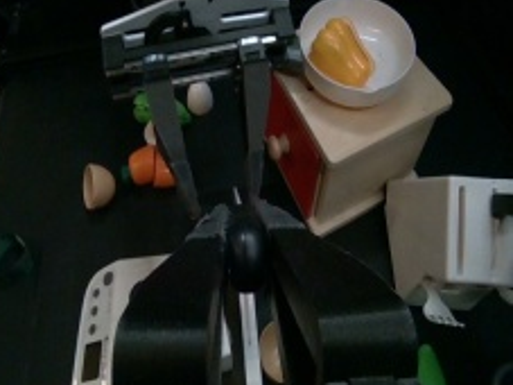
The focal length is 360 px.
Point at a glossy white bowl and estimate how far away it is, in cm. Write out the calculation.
Position in the image: (380, 28)
Endpoints: (330, 97), (378, 0)
Apparent size = √((378 - 330)² + (97 - 0)²) = 108 px
Physical size ≈ 11.4 cm
Depth = focal length · physical size / apparent size = 360 · 11.4 / 108 = 38.0 cm
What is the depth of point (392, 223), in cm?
38.5
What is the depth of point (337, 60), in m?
0.339
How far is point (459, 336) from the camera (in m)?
0.356
